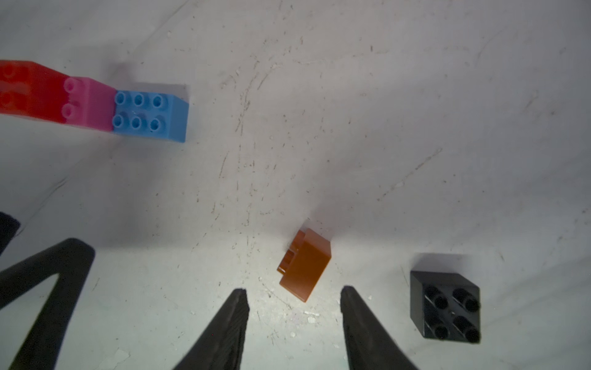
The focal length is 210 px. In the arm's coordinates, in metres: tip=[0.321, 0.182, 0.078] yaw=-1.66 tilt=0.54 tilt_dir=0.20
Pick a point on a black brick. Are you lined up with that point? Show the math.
Black brick: pixel (445, 306)
Going straight down, the gripper lands at: (301, 272)
Offset right in the picture ~ 0.085 m
Offset up in the picture ~ -0.016 m
Picture right, in the arm's axes = (cos(yaw), sin(yaw)) = (cos(-1.66), sin(-1.66)) = (-0.089, -0.996)
Picture up, in the arm's axes = (-sin(yaw), cos(yaw)) = (0.996, -0.089)
Move = offset right * picture right + offset up * picture up = 0.085 * (-0.089, -0.996) + (-0.016) * (0.996, -0.089) = (-0.024, -0.083) m
New position = tip + move = (0.321, 0.182) + (-0.024, -0.083) = (0.297, 0.099) m
Distance to move = sqrt((-0.024)**2 + (-0.083)**2) = 0.086 m
Lined up (within 0.02 m)? 0.086 >= 0.02, so no
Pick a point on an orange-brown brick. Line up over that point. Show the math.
Orange-brown brick: pixel (305, 264)
Going straight down, the gripper lands at: (301, 272)
Offset right in the picture ~ 0.003 m
Offset up in the picture ~ 0.005 m
Picture right, in the arm's axes = (cos(yaw), sin(yaw)) = (cos(-1.66), sin(-1.66)) = (-0.089, -0.996)
Picture up, in the arm's axes = (-sin(yaw), cos(yaw)) = (0.996, -0.089)
Move = offset right * picture right + offset up * picture up = 0.003 * (-0.089, -0.996) + 0.005 * (0.996, -0.089) = (0.005, -0.003) m
New position = tip + move = (0.321, 0.182) + (0.005, -0.003) = (0.326, 0.179) m
Distance to move = sqrt(0.005**2 + (-0.003)**2) = 0.006 m
Lined up before moving (within 0.02 m)? 0.006 < 0.02, so yes
